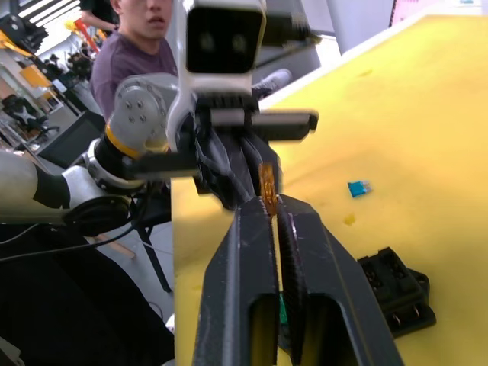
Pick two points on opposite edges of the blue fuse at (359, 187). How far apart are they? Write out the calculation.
Actual size ≈ 2.0 cm
Edge pixels: (349, 190), (370, 185)
Apparent size = √((370 - 349)² + (190 - 185)²) = 22 px
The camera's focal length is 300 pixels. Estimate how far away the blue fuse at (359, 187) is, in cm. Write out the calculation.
Distance from the camera = focal length × actual size / apparent size = 300 × 2.0 / 22 = 27.3 cm
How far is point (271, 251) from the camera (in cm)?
6.5
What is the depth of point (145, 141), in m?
0.284
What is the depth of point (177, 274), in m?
0.321
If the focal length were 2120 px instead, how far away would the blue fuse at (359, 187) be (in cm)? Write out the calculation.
Distance from the camera = focal length × actual size / apparent size = 2120 × 2.0 / 22 = 192.7 cm
